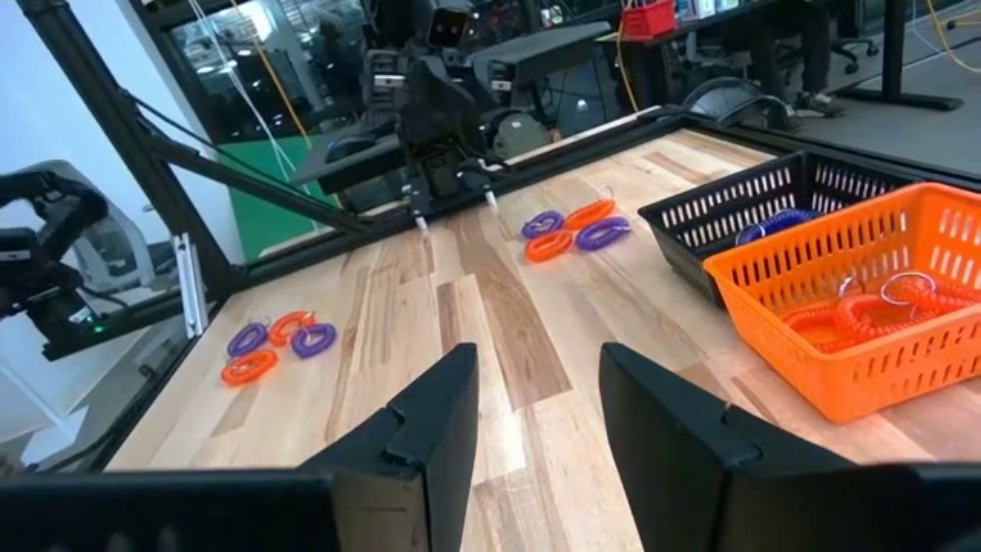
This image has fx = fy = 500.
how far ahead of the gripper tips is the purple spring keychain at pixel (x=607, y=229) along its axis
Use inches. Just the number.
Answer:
16.2
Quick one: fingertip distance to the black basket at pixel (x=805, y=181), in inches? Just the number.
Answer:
16.0
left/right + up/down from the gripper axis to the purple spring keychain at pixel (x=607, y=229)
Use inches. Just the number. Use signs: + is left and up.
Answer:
[-4.0, -3.1]
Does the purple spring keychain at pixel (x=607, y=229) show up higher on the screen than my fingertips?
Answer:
yes
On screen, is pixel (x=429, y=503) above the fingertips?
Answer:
no
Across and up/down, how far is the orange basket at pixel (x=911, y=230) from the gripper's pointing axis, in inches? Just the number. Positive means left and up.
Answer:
[-9.9, -1.0]
